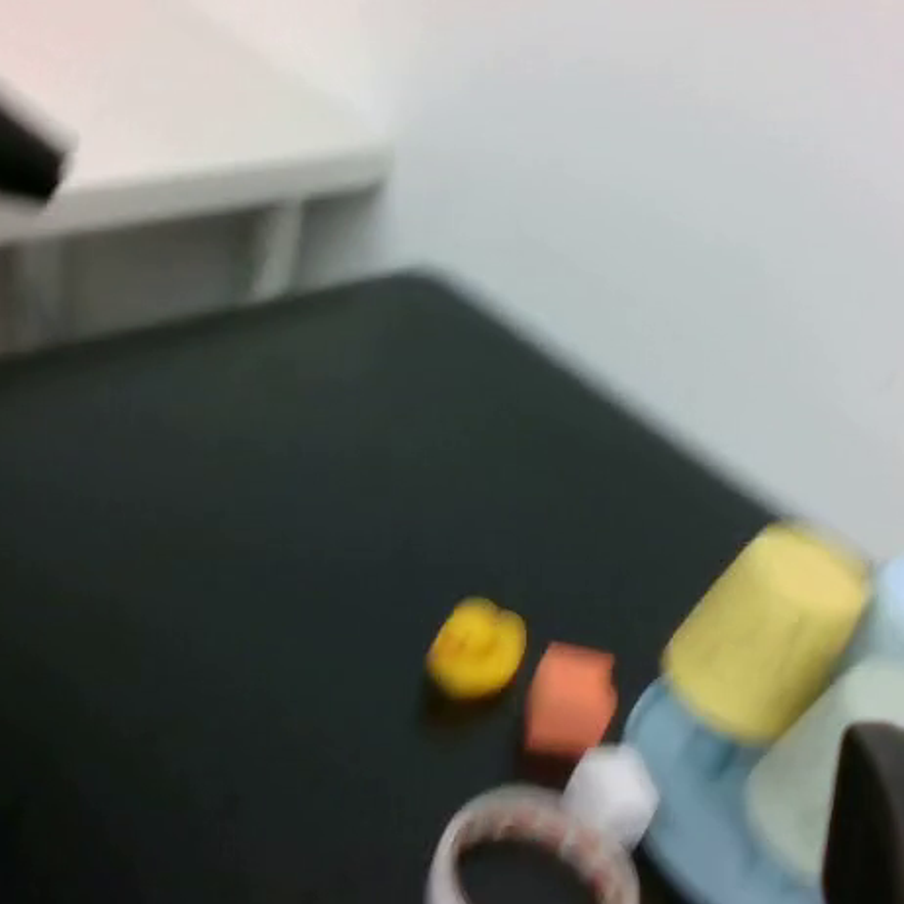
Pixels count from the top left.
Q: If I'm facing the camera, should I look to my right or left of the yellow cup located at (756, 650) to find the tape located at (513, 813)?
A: right
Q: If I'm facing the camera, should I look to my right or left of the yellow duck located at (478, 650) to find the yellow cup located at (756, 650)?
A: left
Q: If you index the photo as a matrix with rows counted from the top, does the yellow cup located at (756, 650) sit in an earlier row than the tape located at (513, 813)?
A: yes
